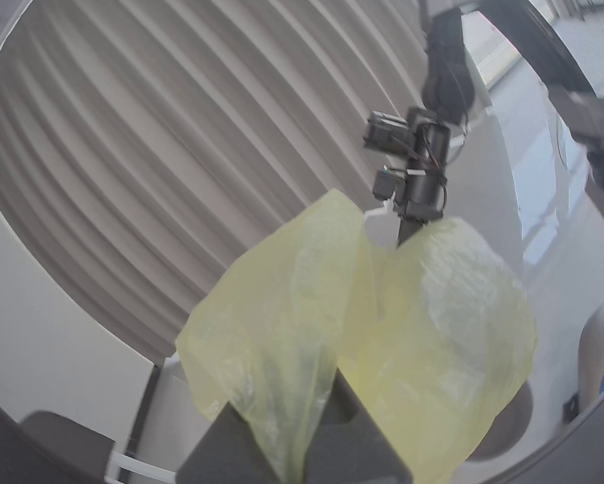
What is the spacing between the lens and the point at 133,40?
2.230 ft

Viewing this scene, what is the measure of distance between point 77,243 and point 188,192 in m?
0.949

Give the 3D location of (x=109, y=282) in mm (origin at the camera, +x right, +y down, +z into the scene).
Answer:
(-1346, 320, 1290)

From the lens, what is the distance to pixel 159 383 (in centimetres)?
156.7

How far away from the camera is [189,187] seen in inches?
44.79

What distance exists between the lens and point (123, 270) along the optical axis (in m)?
1.271

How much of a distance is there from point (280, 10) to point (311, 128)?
2.149ft

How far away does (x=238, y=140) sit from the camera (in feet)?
3.596

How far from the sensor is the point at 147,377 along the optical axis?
1525 mm

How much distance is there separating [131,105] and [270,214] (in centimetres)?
102.5

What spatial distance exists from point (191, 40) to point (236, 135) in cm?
56.2

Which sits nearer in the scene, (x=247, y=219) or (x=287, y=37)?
(x=287, y=37)

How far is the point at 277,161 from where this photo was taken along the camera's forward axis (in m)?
1.218

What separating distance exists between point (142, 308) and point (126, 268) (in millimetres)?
338

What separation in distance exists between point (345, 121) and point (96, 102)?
1.444m

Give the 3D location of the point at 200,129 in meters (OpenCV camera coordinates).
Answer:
(-0.531, -0.583, 1.034)

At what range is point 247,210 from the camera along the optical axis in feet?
4.299

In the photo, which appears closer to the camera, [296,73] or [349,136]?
[296,73]

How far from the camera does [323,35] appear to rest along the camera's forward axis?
0.899 metres

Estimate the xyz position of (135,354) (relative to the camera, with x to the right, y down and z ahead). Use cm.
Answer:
(-139.3, 100.1, 158.1)

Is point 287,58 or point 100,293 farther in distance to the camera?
point 100,293
